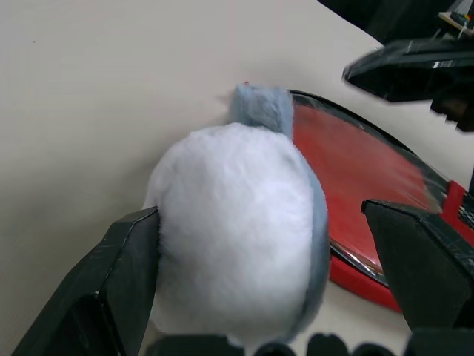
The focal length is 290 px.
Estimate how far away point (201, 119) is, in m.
0.196
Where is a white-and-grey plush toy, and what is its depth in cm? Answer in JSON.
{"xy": [241, 236], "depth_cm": 7.8}
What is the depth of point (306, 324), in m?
0.084
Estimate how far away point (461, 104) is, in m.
0.151
